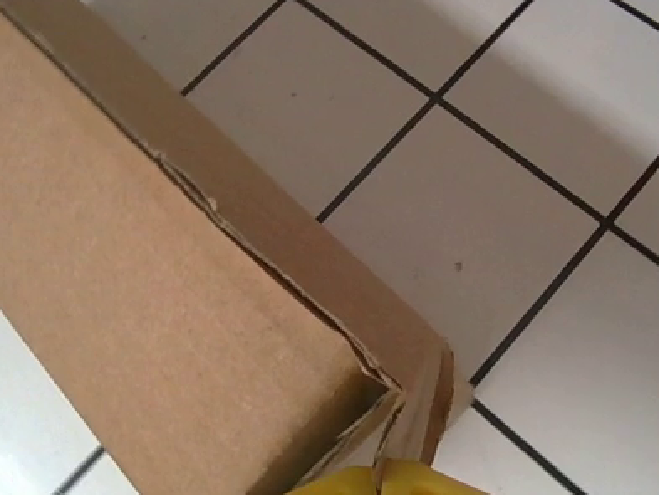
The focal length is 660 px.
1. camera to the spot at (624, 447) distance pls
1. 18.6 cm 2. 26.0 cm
2
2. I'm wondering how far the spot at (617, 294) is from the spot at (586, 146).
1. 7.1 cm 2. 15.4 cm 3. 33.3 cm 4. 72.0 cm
1
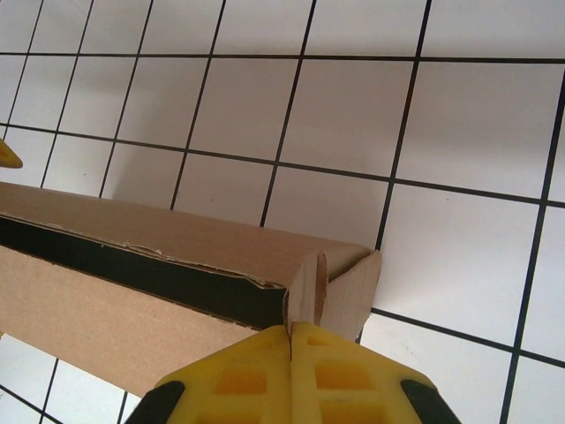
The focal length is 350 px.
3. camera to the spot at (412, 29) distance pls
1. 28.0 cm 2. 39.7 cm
1
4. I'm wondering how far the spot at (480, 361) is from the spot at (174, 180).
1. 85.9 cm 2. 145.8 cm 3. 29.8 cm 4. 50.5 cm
3
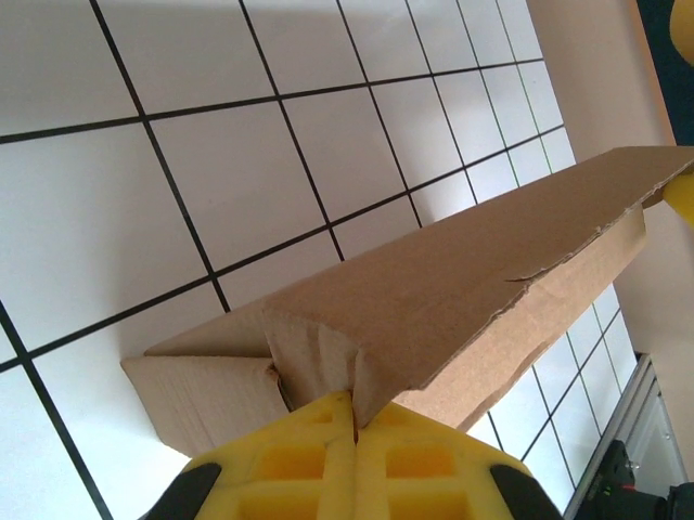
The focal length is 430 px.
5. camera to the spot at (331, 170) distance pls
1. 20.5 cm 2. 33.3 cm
2
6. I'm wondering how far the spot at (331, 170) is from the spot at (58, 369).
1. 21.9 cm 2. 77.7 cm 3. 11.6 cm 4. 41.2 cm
1
